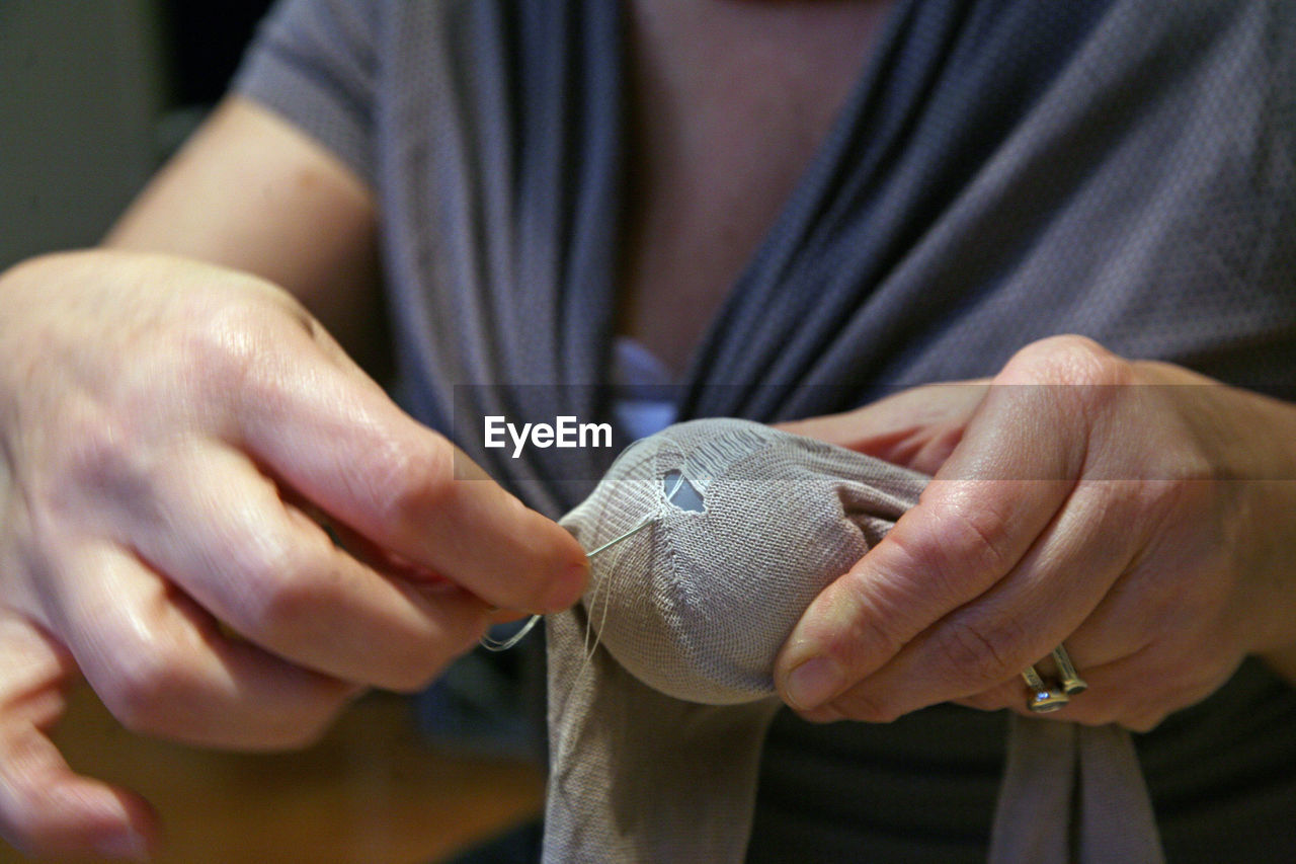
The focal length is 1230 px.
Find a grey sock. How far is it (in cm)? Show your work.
Location: (716, 642)
Edge pixels: (623, 860), (799, 440)
Size in pixels = sqrt((799 - 623)**2 + (860 - 440)**2) = 455 px
Real size ~ 9.5 cm
Distance from the camera = focal length * real size / size in pixels = 1230 * 9.5 / 455 = 25.7 cm
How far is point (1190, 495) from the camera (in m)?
0.26
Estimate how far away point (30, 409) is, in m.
0.27
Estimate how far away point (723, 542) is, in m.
0.25
